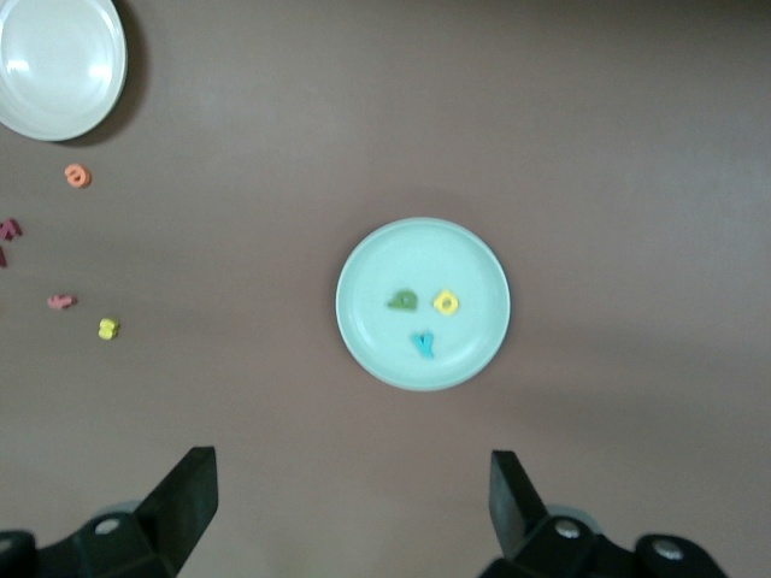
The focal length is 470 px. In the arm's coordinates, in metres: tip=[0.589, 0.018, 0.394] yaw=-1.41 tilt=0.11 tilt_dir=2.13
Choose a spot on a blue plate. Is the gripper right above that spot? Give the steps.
Blue plate: pixel (424, 301)
Where the gripper would land: (410, 288)
Error right in the image: about 0.016 m
Error up in the image: about -0.016 m
Image right, in the arm's axes = (cos(yaw), sin(yaw)) = (cos(-1.41), sin(-1.41)) = (0.160, -0.987)
Image up, in the arm's axes = (-sin(yaw), cos(yaw)) = (0.987, 0.160)
Move = error right * image right + error up * image up = 0.016 * (0.160, -0.987) + (-0.016) * (0.987, 0.160) = (-0.013, -0.018) m
Target = tip + move = (0.589, 0.018) + (-0.013, -0.018) = (0.576, 0.000) m
Distance to move = sqrt((-0.013)^2 + (-0.018)^2) = 0.022 m
Lined up (within 0.02 m)? 0.022 >= 0.02, so no
